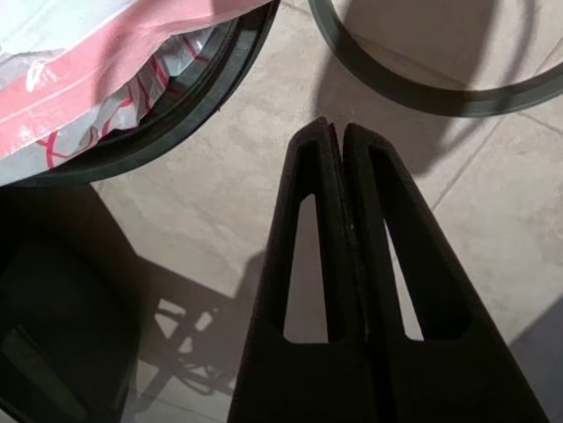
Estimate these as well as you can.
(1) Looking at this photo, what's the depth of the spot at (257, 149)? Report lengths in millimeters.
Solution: roughly 609 millimeters
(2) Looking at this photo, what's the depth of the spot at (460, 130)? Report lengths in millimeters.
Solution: roughly 560 millimeters
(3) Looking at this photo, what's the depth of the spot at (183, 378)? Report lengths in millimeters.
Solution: roughly 857 millimeters
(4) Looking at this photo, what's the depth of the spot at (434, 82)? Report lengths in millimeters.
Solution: roughly 538 millimeters
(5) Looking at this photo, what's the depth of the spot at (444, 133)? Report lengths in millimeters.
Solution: roughly 565 millimeters
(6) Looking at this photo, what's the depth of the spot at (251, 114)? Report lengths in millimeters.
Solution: roughly 586 millimeters
